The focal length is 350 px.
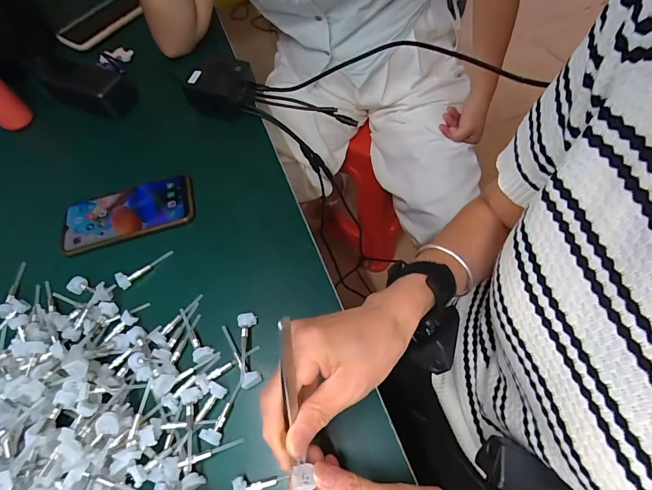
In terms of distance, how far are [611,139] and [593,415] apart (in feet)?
0.55

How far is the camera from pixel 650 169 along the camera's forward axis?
0.621 ft

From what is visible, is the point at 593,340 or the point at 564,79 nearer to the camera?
the point at 593,340

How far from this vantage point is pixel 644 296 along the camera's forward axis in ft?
0.64

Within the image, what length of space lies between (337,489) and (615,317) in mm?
209

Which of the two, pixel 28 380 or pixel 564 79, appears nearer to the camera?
pixel 564 79

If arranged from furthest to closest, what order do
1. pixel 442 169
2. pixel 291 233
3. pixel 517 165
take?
pixel 442 169 → pixel 291 233 → pixel 517 165

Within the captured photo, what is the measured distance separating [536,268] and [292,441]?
0.670 ft

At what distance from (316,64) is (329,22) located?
0.08m

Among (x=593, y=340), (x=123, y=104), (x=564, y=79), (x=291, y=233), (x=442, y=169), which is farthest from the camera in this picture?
(x=442, y=169)

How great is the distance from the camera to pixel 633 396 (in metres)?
0.20

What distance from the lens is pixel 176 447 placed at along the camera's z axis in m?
0.32

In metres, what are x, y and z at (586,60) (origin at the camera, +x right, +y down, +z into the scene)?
(0.168, -0.119, 0.227)

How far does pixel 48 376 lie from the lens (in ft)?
1.05

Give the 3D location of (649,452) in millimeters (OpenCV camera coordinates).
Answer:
(179, 115, 196)

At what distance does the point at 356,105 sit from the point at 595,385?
0.69m

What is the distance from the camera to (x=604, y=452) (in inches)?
8.48

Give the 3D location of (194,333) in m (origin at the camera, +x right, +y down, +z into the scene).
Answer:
(-0.137, 0.092, 0.367)

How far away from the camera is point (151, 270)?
0.41 metres

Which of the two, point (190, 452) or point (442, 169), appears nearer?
point (190, 452)

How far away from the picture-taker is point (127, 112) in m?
0.53

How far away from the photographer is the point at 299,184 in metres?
0.76

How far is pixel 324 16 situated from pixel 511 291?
58.3cm
